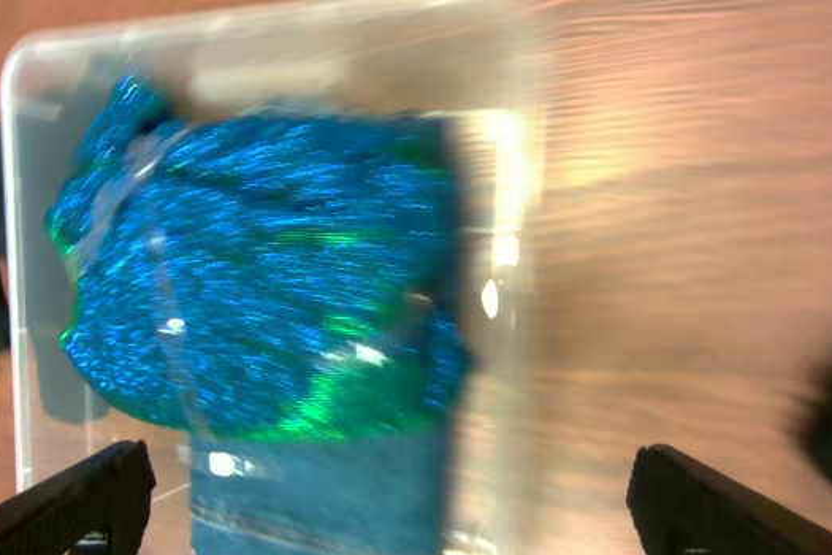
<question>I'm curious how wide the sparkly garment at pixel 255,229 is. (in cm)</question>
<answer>It's about 19.5 cm across.</answer>
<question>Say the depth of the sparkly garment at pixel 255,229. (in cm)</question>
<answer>Somewhere near 21.5 cm.</answer>
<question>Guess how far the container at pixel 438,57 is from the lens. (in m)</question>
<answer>0.305 m, roughly.</answer>
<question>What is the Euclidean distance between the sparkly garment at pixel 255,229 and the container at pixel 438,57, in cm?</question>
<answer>Looks like 16.6 cm.</answer>
